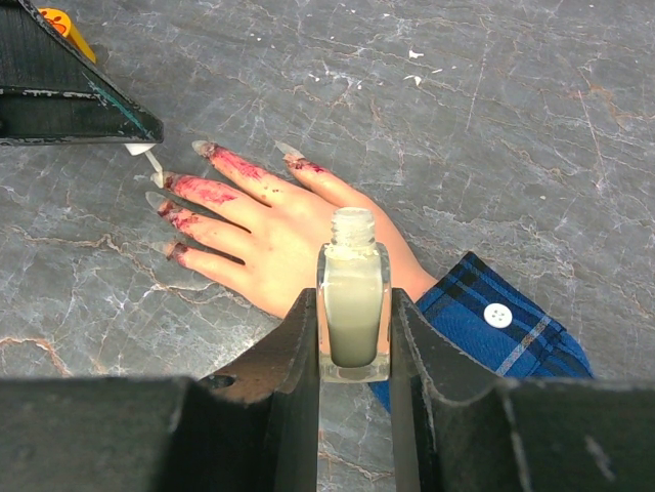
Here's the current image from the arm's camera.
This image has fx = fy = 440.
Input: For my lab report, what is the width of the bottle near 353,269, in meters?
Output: 0.020 m, roughly.
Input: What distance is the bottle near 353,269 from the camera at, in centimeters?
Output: Maybe 12.3 cm.
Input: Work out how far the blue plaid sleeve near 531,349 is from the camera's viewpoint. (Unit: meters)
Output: It's about 0.190 m away.
